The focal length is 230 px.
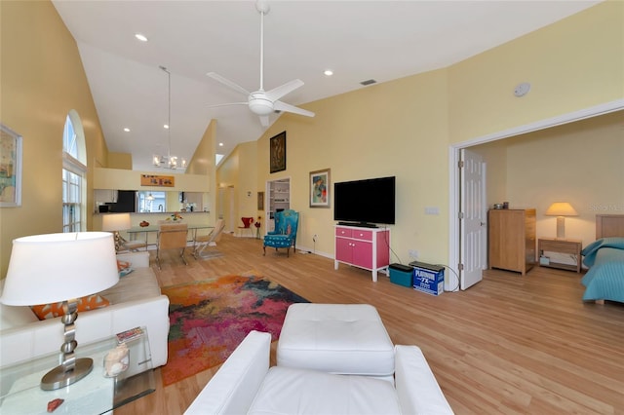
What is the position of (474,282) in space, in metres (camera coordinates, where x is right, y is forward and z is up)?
(2.49, 3.57, -1.16)

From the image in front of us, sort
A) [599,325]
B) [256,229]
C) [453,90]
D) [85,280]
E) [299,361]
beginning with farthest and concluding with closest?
[256,229] → [453,90] → [599,325] → [299,361] → [85,280]

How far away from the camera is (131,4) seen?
2.62 m

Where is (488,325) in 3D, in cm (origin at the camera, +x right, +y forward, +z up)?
(180, 237, -121)

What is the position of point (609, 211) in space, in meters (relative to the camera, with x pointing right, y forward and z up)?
(5.01, 3.92, -0.07)

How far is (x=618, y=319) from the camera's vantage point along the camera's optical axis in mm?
2465

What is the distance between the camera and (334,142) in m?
4.99

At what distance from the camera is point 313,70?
3.73m

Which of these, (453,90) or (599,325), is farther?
(453,90)

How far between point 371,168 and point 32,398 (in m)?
4.26

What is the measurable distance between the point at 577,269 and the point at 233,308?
222 inches

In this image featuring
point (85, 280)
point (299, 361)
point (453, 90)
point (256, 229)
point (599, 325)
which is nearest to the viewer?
point (85, 280)

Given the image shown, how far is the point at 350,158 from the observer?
4645 millimetres

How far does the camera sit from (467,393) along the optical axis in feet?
5.10

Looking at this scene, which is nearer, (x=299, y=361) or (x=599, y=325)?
(x=299, y=361)

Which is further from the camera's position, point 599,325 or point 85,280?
point 599,325

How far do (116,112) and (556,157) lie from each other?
9.79 m

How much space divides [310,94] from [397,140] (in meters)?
2.13

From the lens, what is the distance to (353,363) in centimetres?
139

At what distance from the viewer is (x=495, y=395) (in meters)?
1.54

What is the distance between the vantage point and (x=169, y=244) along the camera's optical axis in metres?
4.51

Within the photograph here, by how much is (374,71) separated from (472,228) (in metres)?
2.88

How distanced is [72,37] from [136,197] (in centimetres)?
496
